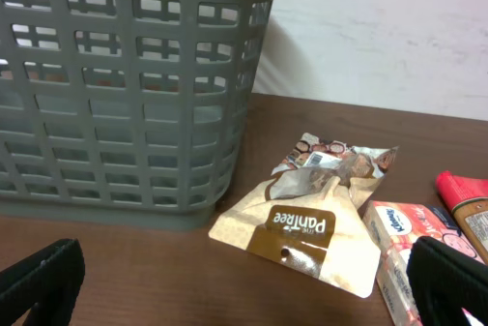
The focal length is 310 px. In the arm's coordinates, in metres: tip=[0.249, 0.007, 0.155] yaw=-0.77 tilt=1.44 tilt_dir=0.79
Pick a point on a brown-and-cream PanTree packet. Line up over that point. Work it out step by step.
Brown-and-cream PanTree packet: at (293, 222)
Going straight down, the gripper lands: below the picture
Gap right in the picture ≈ 0.056 m
Gap up in the picture ≈ 0.158 m
Picture right, in the arm's axes = (cos(yaw), sin(yaw)) = (cos(-0.77), sin(-0.77)) = (0.718, -0.696)
Picture up, in the arm's axes = (-sin(yaw), cos(yaw)) = (0.696, 0.718)
Move = gap right · picture right + gap up · picture up = 0.056 · (0.718, -0.696) + 0.158 · (0.696, 0.718) = (0.150, 0.074) m
Goal = tip + move = (0.249, 0.007) + (0.150, 0.074) = (0.399, 0.081) m
Length of the move = √(0.150² + 0.074²) = 0.167 m
Lined up to begin with (within 0.02 m)? 0.167 ≥ 0.02, so no
